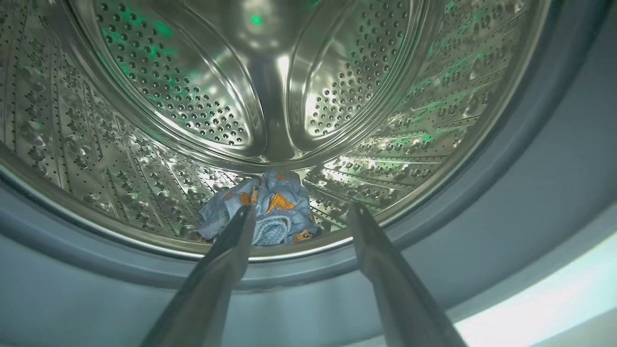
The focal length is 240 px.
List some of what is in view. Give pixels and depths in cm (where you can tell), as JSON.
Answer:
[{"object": "light blue printed clothes", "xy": [269, 206], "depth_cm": 26.7}, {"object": "perforated steel drum", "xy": [193, 96]}]

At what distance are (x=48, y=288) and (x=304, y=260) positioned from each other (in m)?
0.168

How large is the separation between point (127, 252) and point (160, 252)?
0.024 metres

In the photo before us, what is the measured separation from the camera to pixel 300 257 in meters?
0.215

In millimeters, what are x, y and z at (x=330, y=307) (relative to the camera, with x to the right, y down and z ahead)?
(17, 102, 174)

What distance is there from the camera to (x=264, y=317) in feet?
0.552

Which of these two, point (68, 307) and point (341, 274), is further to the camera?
point (341, 274)

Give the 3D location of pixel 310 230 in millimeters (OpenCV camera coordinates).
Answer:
(3, 67, 261)

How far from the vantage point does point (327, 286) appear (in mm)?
187

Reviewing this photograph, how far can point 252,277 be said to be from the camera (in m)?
0.197

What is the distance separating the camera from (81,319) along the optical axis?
0.124 metres

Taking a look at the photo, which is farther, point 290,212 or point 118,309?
point 290,212

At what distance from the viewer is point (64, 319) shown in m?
0.118

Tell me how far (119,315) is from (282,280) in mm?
111

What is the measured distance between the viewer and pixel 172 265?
0.188 metres

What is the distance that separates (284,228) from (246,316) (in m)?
0.100

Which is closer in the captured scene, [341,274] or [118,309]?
[118,309]

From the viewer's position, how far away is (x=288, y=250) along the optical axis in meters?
0.224
